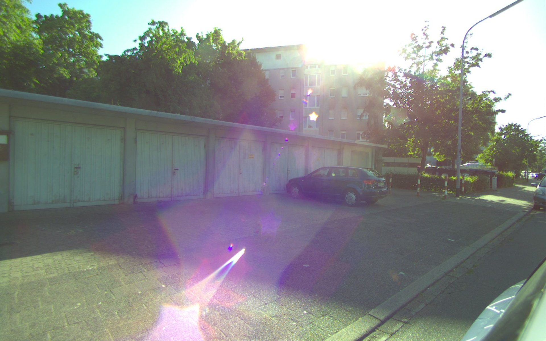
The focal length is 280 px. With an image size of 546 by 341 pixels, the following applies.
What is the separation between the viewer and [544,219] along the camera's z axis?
902cm

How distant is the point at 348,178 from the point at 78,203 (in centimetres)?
856

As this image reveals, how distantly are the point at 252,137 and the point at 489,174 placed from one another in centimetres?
1774

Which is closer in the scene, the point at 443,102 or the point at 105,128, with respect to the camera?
the point at 105,128

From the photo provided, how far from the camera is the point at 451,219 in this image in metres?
8.19

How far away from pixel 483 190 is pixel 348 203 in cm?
1342

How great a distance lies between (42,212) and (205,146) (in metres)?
5.15

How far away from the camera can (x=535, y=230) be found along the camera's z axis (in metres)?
7.16

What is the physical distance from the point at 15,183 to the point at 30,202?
56cm

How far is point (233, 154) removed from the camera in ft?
37.5

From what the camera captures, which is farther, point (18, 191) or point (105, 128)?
point (105, 128)

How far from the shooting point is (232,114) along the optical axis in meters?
28.0

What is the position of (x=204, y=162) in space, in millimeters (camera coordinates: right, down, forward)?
(-2436, -178, 10527)

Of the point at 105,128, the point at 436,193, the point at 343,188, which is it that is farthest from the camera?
the point at 436,193

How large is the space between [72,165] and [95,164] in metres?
0.54

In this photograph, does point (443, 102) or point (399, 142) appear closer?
point (443, 102)

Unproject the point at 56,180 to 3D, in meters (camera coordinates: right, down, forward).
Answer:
(-5.72, 0.33, 7.60)

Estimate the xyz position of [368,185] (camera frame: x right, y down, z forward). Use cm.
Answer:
(342, 62, 970)

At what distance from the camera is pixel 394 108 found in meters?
19.4

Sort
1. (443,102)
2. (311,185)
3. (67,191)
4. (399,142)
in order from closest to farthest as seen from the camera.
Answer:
(67,191) → (311,185) → (443,102) → (399,142)

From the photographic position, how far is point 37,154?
7.31 m

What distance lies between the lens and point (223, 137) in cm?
1100

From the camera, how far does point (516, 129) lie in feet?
112
